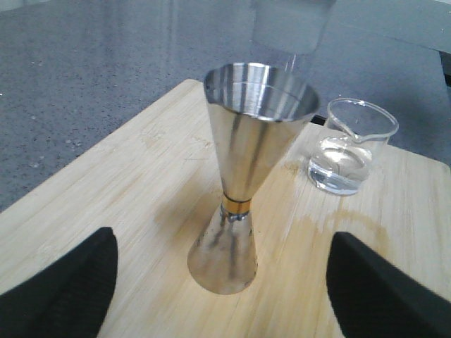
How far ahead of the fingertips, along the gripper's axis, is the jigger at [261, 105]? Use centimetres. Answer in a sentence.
The approach-axis offset between the TCP and the jigger at [261, 105] is 5.6 cm.
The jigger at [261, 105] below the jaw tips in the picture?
No.
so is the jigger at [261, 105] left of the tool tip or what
no
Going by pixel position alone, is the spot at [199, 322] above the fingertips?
No.
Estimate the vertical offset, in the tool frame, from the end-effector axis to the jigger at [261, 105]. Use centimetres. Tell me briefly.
You'd move 3.8 cm up.
